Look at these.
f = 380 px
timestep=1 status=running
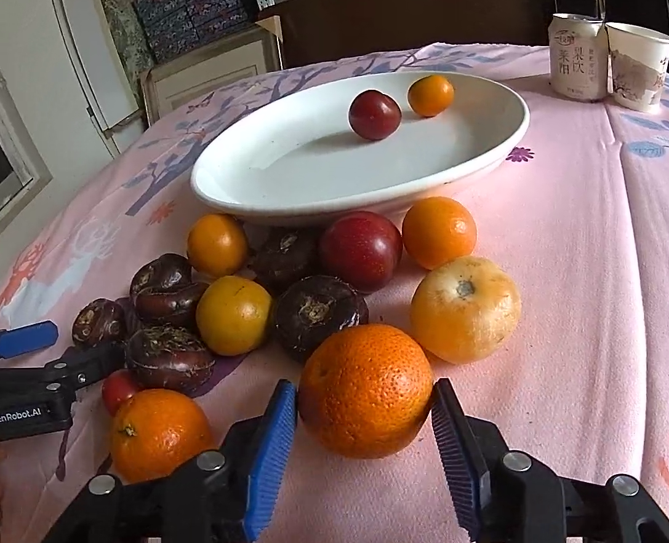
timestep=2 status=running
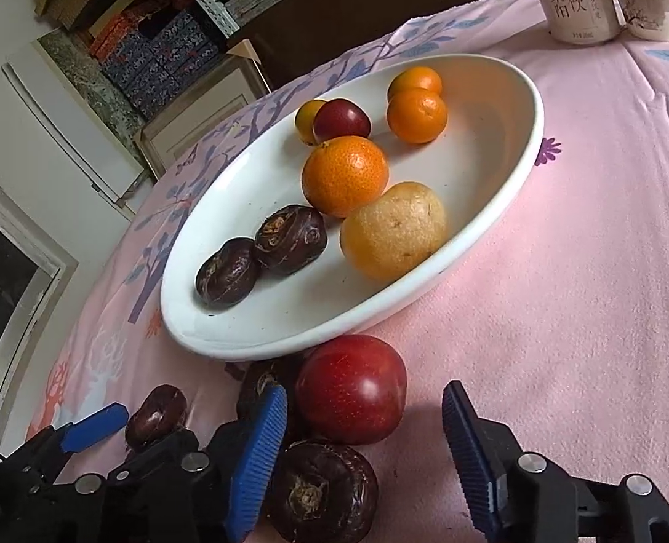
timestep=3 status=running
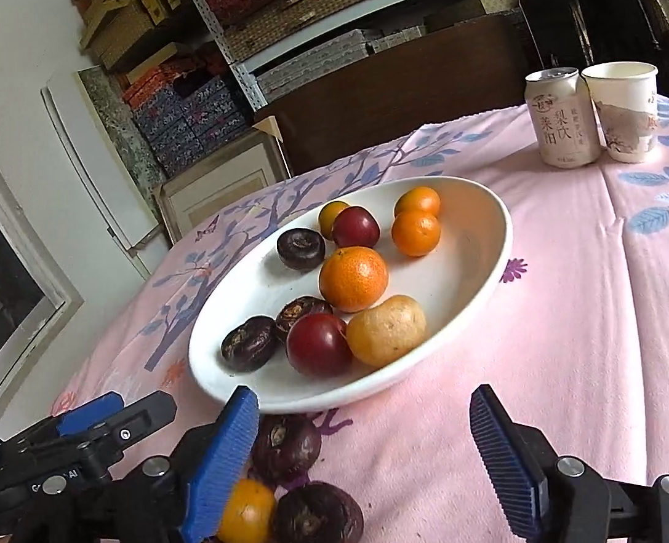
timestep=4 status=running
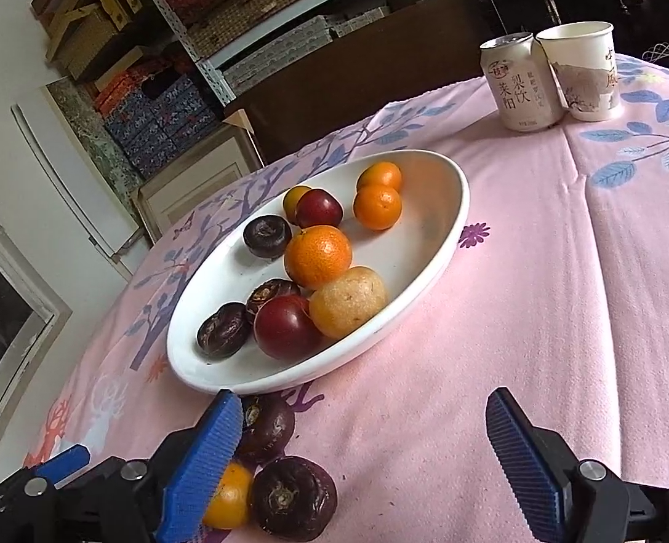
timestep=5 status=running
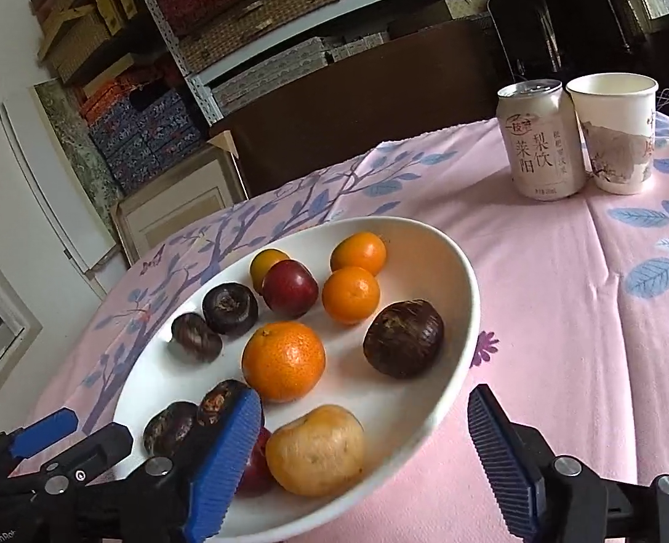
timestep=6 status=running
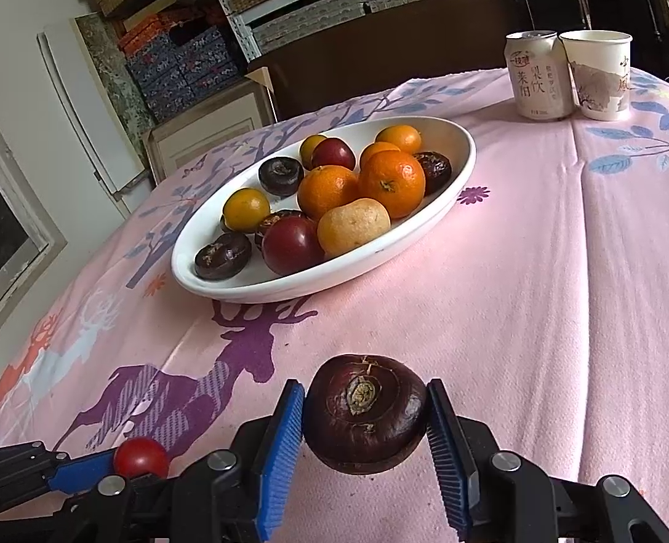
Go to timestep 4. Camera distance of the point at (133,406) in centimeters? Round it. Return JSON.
{"answer_cm": 30}
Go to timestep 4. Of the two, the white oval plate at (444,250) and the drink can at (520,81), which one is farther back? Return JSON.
{"answer": "drink can"}
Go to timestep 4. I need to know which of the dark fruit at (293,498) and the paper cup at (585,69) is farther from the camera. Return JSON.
{"answer": "paper cup"}
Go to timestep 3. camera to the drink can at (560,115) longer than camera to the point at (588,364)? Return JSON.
{"answer": true}
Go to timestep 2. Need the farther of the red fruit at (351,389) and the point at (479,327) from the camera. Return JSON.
{"answer": "point at (479,327)"}
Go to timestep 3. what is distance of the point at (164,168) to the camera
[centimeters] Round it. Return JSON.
{"answer_cm": 158}
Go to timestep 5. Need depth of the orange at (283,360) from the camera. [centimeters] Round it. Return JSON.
{"answer_cm": 19}
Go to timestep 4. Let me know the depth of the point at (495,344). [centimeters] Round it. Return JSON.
{"answer_cm": 17}
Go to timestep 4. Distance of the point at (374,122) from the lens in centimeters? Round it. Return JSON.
{"answer_cm": 52}
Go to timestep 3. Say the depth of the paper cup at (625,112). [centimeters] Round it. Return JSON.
{"answer_cm": 23}
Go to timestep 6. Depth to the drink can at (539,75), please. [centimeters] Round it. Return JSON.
{"answer_cm": 29}
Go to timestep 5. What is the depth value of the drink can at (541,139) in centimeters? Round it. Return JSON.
{"answer_cm": 23}
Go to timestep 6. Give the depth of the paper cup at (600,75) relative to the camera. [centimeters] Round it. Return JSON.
{"answer_cm": 24}
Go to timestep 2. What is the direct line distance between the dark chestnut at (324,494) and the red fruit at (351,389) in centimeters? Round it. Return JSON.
{"answer_cm": 4}
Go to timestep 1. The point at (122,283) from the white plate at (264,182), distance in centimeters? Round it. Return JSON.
{"answer_cm": 14}
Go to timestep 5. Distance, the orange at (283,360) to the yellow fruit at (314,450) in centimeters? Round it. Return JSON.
{"answer_cm": 6}
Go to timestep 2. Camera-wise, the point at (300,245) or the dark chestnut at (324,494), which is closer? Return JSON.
{"answer": "dark chestnut at (324,494)"}
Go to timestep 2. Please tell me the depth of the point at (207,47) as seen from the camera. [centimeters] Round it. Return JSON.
{"answer_cm": 114}
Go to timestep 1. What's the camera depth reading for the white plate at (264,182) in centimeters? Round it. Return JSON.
{"answer_cm": 29}
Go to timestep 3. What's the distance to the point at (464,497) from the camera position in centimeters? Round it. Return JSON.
{"answer_cm": 13}
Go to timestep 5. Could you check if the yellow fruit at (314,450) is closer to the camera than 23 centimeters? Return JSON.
{"answer": true}
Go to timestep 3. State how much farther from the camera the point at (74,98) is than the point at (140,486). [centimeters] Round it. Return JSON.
{"answer_cm": 110}
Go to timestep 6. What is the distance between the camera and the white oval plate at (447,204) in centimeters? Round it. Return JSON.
{"answer_cm": 20}
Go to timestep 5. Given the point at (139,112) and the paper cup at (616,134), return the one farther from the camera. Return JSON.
{"answer": "point at (139,112)"}
